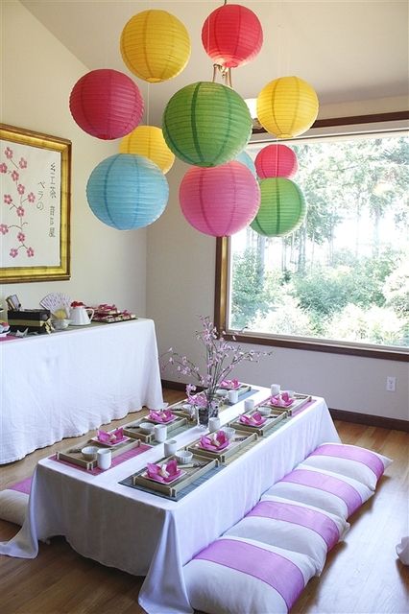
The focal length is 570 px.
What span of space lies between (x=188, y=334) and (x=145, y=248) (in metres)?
0.90

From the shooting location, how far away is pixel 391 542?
253 cm

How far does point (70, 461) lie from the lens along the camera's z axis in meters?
2.32

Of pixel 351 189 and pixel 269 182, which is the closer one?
pixel 269 182

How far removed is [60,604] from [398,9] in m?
3.46

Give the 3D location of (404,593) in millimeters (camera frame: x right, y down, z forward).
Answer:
(760, 1088, 2150)

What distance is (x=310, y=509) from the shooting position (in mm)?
2488

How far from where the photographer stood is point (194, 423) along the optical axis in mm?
2799

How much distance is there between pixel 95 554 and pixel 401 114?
3.46m

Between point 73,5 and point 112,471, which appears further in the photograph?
point 73,5

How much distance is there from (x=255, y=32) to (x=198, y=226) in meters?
0.83

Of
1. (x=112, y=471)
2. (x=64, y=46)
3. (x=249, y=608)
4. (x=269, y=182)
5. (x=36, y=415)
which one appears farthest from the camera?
(x=64, y=46)

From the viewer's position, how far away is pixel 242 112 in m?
2.09

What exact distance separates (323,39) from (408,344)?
2214 mm

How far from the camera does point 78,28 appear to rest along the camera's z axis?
3990mm

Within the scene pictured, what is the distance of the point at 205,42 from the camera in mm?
2383

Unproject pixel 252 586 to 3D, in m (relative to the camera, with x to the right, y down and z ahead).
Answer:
(0.16, 0.96, 1.94)

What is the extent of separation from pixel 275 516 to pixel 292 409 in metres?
0.72

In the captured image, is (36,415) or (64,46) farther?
(64,46)

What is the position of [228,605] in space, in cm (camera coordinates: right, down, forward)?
(8, 101, 192)

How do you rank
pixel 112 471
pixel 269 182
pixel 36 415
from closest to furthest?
pixel 112 471
pixel 269 182
pixel 36 415

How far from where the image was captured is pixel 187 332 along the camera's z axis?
5117 millimetres

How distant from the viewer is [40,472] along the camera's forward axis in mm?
2303
